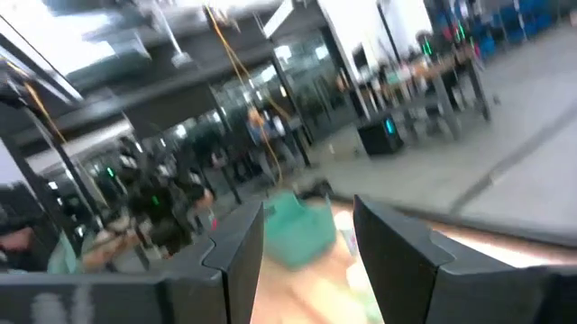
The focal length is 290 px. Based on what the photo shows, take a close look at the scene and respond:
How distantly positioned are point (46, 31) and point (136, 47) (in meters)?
1.199

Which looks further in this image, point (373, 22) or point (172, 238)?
point (373, 22)

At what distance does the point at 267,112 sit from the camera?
4663mm

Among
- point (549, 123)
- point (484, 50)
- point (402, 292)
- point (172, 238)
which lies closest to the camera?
point (402, 292)

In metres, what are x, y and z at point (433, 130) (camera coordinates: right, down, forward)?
(1.866, -0.372, 3.712)

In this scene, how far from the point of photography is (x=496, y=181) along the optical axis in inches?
80.17

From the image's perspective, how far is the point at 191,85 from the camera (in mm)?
4241

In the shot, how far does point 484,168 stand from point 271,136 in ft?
9.797

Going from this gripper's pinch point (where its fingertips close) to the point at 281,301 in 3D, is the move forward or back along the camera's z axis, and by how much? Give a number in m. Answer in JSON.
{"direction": "forward", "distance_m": 0.335}

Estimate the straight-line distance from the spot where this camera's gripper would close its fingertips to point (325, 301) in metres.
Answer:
0.345

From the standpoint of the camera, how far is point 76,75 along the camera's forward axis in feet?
11.637

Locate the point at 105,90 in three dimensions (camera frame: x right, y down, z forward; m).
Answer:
(-2.381, -0.905, 3.817)

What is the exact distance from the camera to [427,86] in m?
3.360

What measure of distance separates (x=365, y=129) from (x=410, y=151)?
1.966 ft

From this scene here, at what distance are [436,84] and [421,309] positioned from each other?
344.0 centimetres

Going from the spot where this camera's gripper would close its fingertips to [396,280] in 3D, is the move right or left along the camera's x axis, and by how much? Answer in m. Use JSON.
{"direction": "right", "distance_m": 0.020}

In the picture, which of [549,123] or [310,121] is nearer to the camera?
[549,123]

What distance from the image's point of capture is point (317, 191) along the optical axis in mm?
817

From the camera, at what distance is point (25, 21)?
2.354m

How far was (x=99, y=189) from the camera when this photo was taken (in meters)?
3.762

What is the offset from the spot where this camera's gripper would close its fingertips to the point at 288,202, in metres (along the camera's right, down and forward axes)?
(-0.006, 0.085, 0.583)

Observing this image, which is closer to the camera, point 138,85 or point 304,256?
point 304,256

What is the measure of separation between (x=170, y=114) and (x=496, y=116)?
13.356ft

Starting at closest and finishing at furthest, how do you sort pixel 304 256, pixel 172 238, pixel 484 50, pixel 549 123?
pixel 304 256 < pixel 172 238 < pixel 549 123 < pixel 484 50

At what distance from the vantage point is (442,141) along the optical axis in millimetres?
3230

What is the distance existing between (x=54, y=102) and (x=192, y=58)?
1.823 metres

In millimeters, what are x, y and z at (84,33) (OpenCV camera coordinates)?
(-2002, -1241, 2858)
